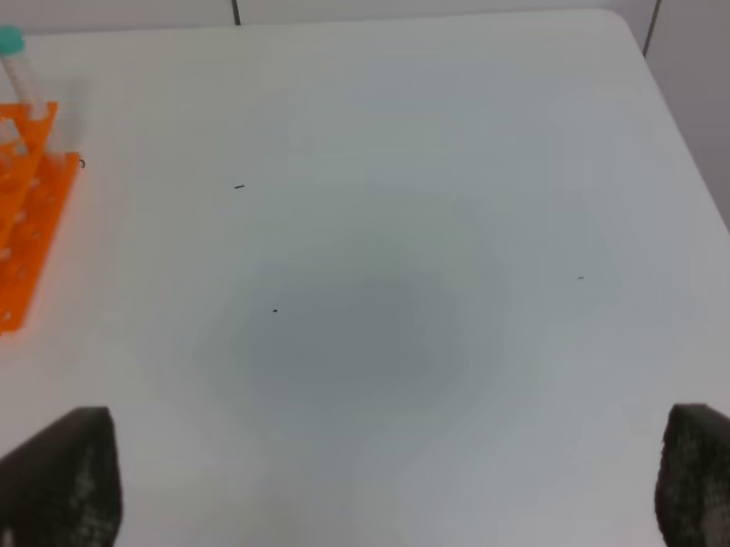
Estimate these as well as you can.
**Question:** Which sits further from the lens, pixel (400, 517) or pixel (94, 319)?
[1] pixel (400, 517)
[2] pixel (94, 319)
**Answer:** 2

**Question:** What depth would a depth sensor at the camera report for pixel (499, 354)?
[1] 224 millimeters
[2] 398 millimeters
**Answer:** 2

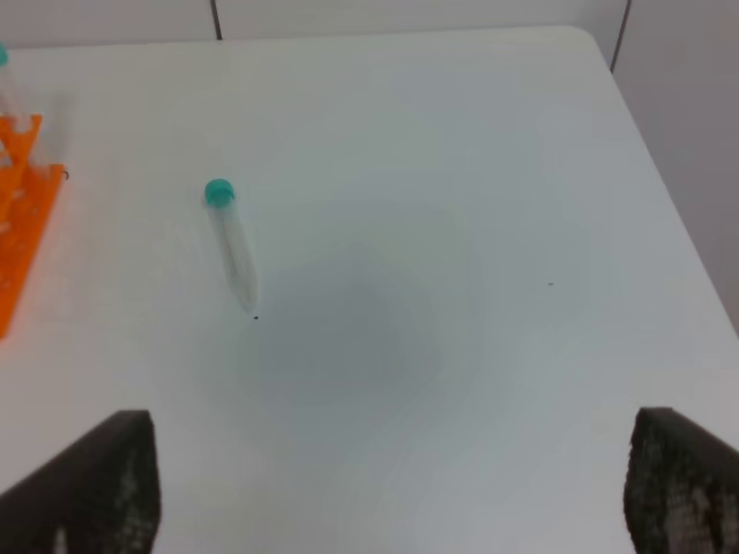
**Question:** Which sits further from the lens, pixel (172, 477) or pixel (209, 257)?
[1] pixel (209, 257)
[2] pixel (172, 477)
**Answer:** 1

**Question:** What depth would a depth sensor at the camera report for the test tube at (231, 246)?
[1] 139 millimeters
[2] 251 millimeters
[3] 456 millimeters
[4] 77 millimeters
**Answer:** 3

